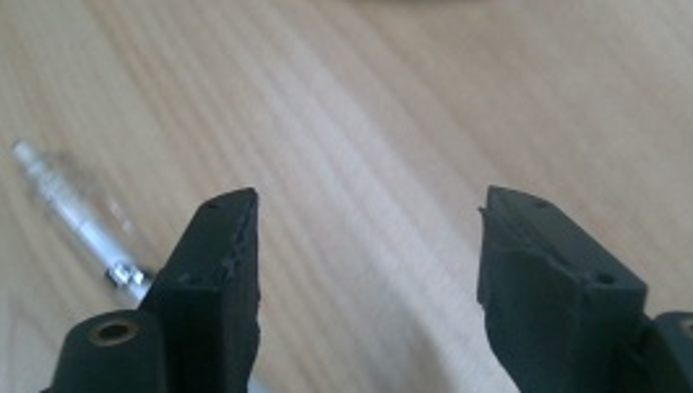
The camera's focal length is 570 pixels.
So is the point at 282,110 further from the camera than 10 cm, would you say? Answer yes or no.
Yes.
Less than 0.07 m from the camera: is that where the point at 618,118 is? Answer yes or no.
No.
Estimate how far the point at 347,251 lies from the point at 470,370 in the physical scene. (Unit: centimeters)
roughly 4.3 cm
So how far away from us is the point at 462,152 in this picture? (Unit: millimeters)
The camera is 164 mm from the point at 462,152.
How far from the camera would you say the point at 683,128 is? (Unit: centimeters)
I'd estimate 16.7 cm.
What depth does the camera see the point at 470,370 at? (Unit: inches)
Roughly 5.4 in.
